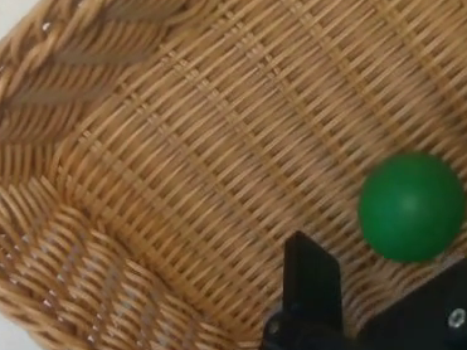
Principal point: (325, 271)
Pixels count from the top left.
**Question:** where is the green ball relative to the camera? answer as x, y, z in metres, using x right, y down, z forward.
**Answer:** (0.034, -0.024, 0.304)

